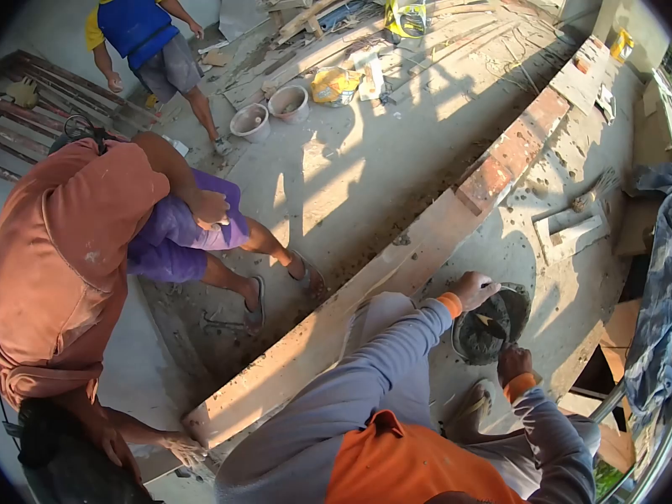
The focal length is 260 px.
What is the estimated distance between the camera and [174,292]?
4.141 ft

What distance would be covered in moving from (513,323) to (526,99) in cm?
164.3

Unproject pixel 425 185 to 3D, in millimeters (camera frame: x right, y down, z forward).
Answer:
(437, -327, 1182)

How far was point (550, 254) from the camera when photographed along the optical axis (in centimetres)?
66.1

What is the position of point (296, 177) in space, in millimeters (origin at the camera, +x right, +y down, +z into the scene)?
(-210, -393, 1313)

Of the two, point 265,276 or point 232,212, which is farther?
point 265,276

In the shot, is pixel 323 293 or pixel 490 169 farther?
pixel 323 293

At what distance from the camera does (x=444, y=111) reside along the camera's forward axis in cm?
125.3

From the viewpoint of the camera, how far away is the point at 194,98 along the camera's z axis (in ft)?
3.668

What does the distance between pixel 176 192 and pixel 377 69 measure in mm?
1433

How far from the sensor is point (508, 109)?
1207mm

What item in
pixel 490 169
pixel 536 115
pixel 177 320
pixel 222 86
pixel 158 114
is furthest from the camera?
pixel 158 114

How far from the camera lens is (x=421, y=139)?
48.81 inches

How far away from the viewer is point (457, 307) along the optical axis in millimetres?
451

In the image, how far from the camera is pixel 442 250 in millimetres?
672

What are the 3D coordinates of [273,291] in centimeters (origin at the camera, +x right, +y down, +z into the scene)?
(-28.4, 17.8, 114.2)

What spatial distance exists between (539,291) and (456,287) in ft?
1.505

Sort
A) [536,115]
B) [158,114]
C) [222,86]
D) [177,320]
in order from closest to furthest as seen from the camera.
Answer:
[536,115] → [177,320] → [222,86] → [158,114]

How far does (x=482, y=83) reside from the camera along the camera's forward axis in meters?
1.285

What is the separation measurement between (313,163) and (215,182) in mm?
706

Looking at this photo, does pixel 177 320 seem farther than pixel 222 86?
No

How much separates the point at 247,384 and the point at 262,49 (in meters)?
2.577

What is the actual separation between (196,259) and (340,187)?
2.509 feet
